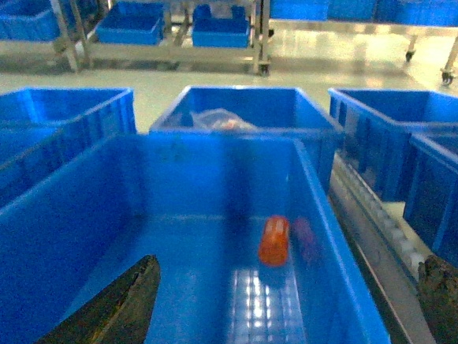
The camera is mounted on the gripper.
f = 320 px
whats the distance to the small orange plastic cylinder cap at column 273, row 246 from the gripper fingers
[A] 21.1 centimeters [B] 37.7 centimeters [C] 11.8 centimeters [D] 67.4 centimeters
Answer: B
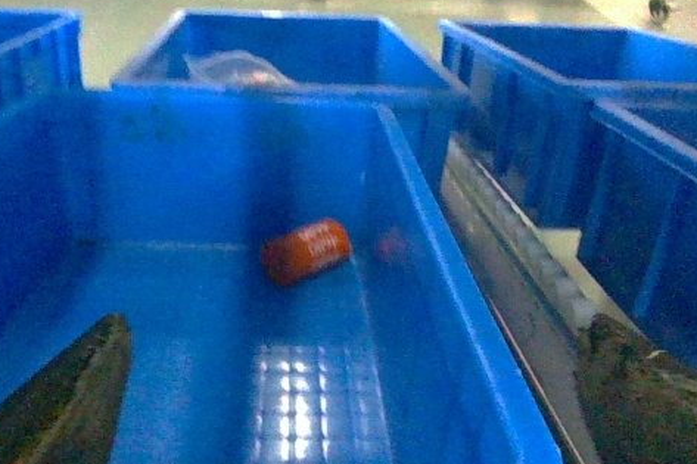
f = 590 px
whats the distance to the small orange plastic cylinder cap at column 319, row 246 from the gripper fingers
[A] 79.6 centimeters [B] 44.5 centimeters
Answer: B
